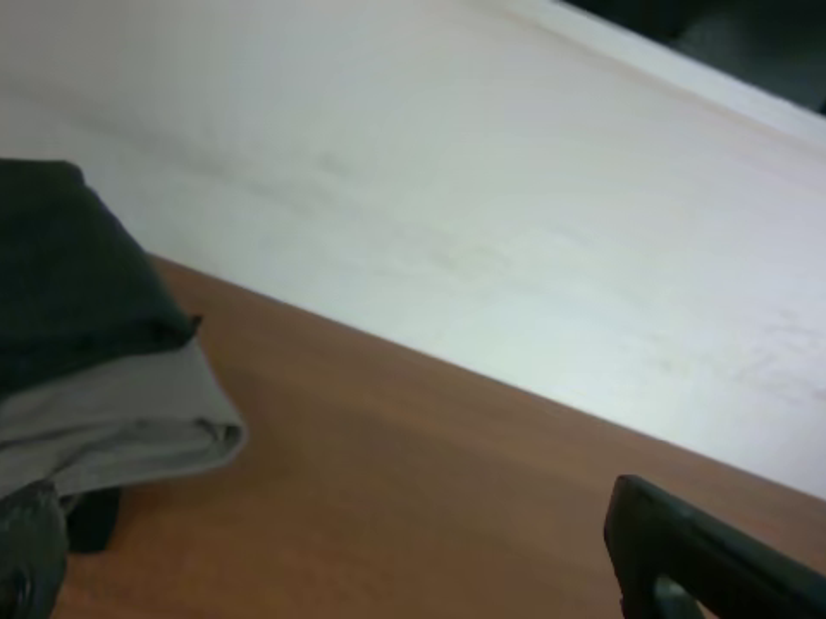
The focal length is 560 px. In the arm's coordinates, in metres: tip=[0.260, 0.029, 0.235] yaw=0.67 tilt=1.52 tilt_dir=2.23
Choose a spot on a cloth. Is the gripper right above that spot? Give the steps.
Cloth: pixel (135, 422)
Going straight down, the gripper lands: below the image
Error right in the image ≈ -0.063 m
Error up in the image ≈ 0.180 m
Image right, in the arm's axes = (cos(yaw), sin(yaw)) = (cos(0.67), sin(0.67)) = (0.784, 0.621)
Image up, in the arm's axes = (-sin(yaw), cos(yaw)) = (-0.621, 0.784)
Move = error right × image right + error up × image up = -0.063 × (0.784, 0.621) + 0.180 × (-0.621, 0.784) = (-0.161, 0.102) m
New position = tip + move = (0.260, 0.029) + (-0.161, 0.102) = (0.099, 0.131) m
Distance to move = √((-0.161)² + 0.102²) = 0.191 m
Lined up (within 0.02 m)? 0.191 ≥ 0.02, so no
